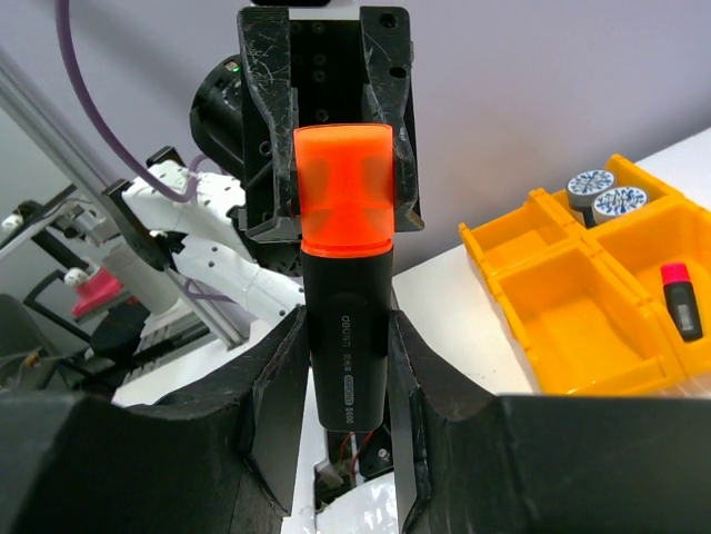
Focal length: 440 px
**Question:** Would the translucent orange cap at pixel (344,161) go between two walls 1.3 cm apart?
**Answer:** Nope

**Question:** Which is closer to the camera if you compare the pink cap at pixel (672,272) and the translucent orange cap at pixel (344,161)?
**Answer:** The translucent orange cap

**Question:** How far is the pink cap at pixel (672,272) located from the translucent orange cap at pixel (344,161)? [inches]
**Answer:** Roughly 21 in

